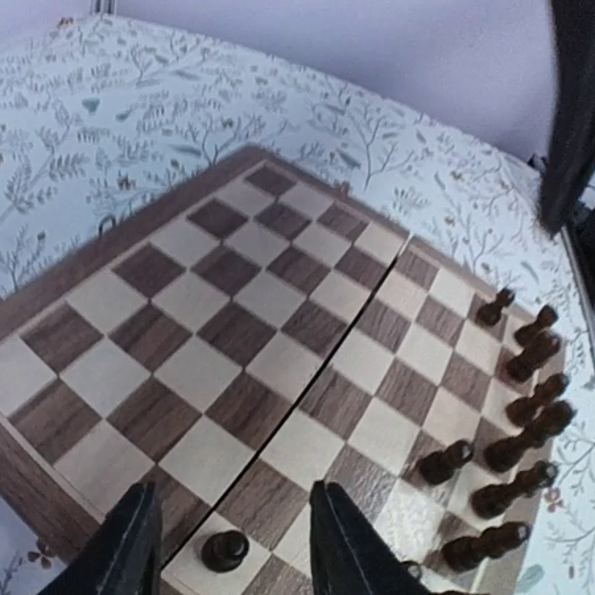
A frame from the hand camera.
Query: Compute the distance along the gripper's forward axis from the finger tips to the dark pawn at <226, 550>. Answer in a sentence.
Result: Ignoring sideways offset, the dark pawn at <226, 550> is ahead of the fingertips along the tool axis by 0.8 in.
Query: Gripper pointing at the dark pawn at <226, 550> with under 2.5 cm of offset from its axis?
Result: no
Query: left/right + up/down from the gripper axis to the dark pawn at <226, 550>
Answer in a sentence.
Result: Move the gripper 0.1 in to the left and 2.3 in down.
